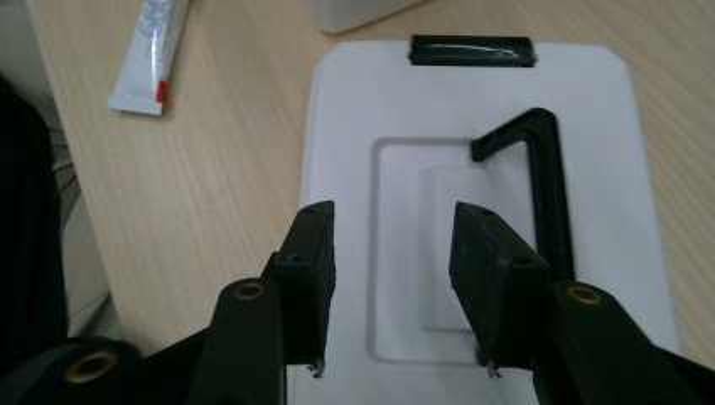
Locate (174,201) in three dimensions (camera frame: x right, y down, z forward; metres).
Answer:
(-0.108, 0.000, 0.216)

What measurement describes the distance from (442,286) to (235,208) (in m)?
0.12

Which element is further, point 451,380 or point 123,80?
point 123,80

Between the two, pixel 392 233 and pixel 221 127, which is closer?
pixel 392 233

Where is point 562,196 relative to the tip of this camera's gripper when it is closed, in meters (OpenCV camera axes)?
(0.067, -0.009, 0.023)

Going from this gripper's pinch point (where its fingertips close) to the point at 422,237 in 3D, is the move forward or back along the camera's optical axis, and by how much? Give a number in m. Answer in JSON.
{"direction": "forward", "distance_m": 0.069}

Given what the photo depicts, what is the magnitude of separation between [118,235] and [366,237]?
5.78 inches

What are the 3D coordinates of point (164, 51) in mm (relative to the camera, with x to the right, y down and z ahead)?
(-120, -94, 228)

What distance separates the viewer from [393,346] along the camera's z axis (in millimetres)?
168

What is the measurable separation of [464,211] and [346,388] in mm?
110

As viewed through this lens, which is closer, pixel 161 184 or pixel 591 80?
pixel 591 80

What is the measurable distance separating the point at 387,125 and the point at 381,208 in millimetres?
44

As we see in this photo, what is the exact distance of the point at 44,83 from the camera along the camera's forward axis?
1.125 feet

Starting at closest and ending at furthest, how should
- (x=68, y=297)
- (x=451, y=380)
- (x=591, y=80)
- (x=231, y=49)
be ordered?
(x=451, y=380) → (x=591, y=80) → (x=231, y=49) → (x=68, y=297)

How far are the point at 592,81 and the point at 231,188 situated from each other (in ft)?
0.69

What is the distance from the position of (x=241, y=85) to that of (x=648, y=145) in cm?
25.1

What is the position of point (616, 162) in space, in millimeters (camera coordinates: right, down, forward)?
(133, -20, 186)

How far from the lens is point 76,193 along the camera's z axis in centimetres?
32.2

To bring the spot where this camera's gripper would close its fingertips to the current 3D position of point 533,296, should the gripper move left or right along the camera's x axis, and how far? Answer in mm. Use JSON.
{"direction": "right", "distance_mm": 26}

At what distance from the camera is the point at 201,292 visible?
0.665 feet

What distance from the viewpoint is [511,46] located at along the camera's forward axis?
0.20m

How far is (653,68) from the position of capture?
0.23 metres

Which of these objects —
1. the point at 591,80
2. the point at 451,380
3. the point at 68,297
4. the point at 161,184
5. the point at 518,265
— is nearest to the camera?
the point at 518,265

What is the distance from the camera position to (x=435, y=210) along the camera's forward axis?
0.18 metres

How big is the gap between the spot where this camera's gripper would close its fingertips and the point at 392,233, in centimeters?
7.1

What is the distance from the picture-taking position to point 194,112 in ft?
0.76

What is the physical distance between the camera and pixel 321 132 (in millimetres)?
194
